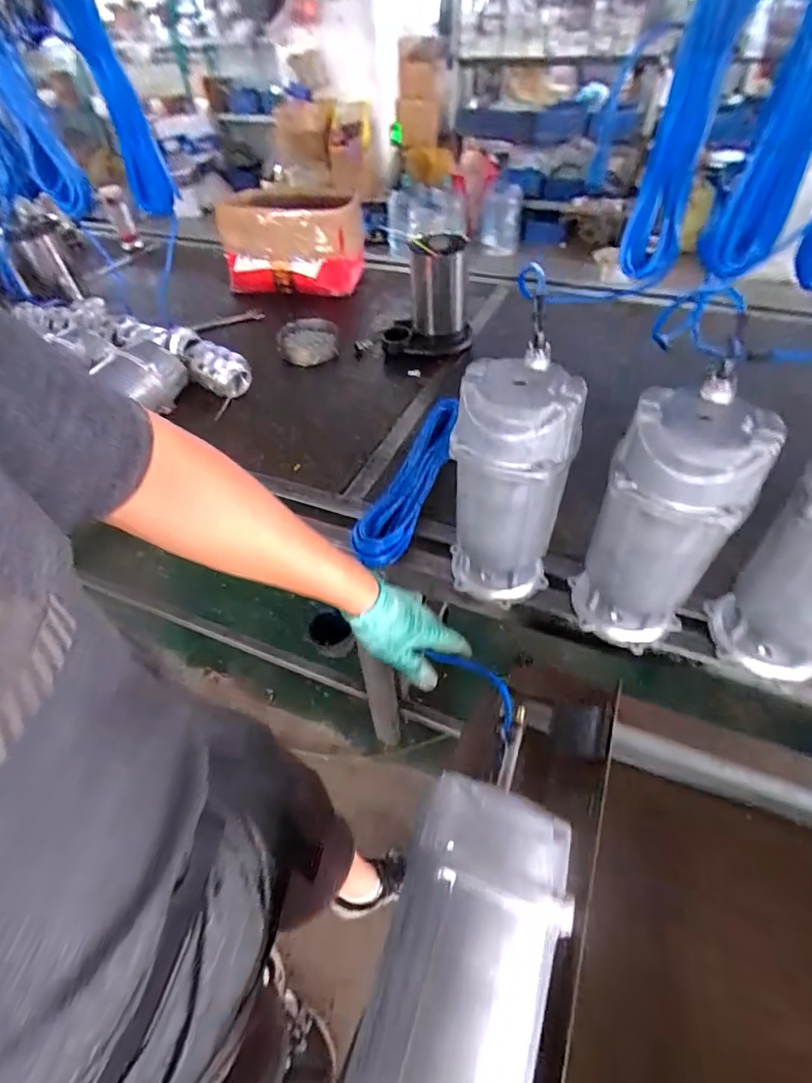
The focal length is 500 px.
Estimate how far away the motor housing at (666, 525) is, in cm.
55.9
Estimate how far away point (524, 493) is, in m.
0.552
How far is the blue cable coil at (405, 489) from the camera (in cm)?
81.5
